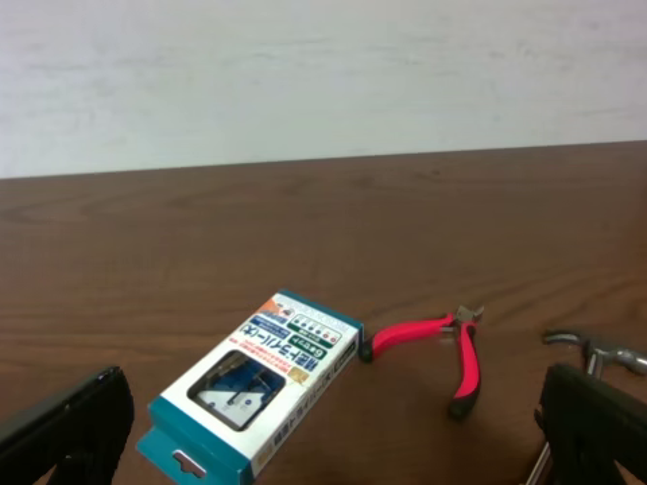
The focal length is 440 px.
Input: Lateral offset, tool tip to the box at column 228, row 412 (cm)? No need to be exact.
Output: 6 to the left
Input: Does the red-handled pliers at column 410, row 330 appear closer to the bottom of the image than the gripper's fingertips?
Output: no
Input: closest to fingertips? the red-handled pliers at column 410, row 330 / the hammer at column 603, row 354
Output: red-handled pliers
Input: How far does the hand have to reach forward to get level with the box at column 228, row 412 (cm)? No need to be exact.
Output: 12
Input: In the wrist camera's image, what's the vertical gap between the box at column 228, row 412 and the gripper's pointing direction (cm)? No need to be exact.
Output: 13 down
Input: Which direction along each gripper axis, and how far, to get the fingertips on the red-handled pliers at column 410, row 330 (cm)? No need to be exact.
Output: 6 to the right, 12 down, 20 forward
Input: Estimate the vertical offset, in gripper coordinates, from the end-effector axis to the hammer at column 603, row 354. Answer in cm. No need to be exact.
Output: 13 down
